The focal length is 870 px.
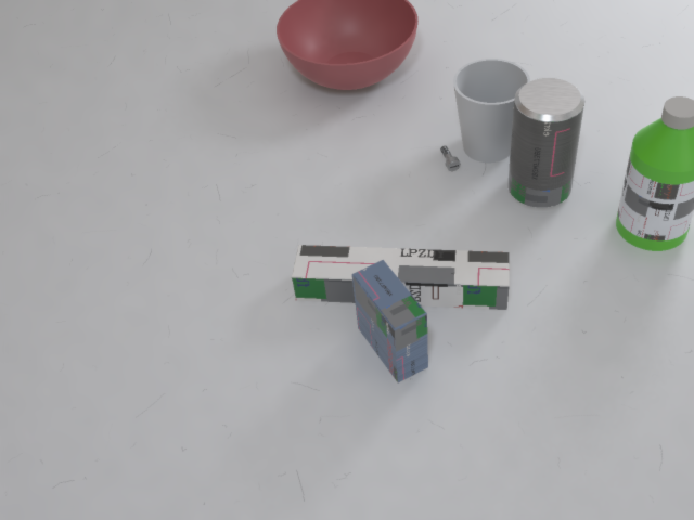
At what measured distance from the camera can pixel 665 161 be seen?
775 mm

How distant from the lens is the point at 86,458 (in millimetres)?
746

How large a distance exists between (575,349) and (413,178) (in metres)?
0.273

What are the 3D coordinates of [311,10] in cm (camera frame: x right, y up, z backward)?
(-4.5, 31.6, -110.0)

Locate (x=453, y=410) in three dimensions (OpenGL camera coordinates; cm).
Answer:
(9.2, -12.9, -74.9)

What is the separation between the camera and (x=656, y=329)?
788 mm

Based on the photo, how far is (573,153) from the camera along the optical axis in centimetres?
85.6

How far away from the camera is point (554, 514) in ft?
2.227

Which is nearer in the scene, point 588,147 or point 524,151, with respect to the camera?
point 524,151

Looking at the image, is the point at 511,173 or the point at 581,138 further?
the point at 581,138

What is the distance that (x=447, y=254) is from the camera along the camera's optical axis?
823 millimetres

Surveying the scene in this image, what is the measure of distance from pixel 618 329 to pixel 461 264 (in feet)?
0.504

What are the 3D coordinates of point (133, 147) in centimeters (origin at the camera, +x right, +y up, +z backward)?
(-25.1, 13.2, -102.3)

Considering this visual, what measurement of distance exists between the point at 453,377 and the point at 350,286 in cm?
13.0

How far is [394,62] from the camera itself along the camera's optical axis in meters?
1.009

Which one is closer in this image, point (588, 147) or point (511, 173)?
point (511, 173)

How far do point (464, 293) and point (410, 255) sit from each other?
0.063 meters

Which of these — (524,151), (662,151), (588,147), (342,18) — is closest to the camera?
(662,151)

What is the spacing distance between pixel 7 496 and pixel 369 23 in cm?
70.4

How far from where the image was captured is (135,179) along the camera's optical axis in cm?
98.5

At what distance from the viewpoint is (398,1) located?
1076 mm

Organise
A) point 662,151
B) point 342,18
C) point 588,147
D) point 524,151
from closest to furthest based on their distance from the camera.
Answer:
point 662,151 → point 524,151 → point 588,147 → point 342,18

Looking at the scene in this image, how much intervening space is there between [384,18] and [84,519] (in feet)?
2.294
